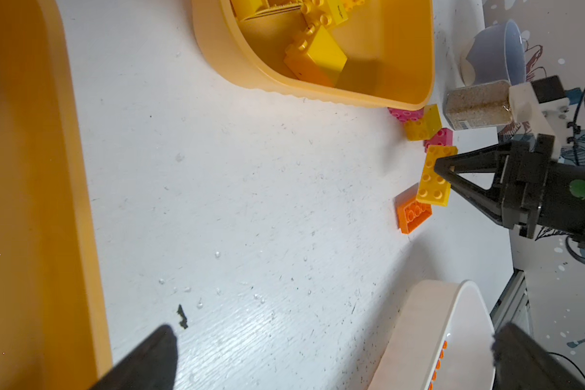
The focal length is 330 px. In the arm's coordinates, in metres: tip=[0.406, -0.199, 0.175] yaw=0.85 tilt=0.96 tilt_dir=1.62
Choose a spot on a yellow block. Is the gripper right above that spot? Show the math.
Yellow block: at (435, 186)
Where the gripper would land: (147, 268)
Error right in the image: about 0.268 m
Error up in the image: about 0.053 m
Image right, in the arm's axes = (cos(yaw), sin(yaw)) = (cos(0.85), sin(0.85)) = (0.660, 0.751)
Image up, in the arm's axes = (-sin(yaw), cos(yaw)) = (-0.751, 0.660)
Move = error right * image right + error up * image up = 0.268 * (0.660, 0.751) + 0.053 * (-0.751, 0.660) = (0.137, 0.236) m
Target = tip + move = (0.406, -0.199) + (0.137, 0.236) = (0.543, 0.037) m
Length of the move = sqrt(0.137^2 + 0.236^2) = 0.273 m
Lined up (within 0.02 m)? 0.273 >= 0.02, so no
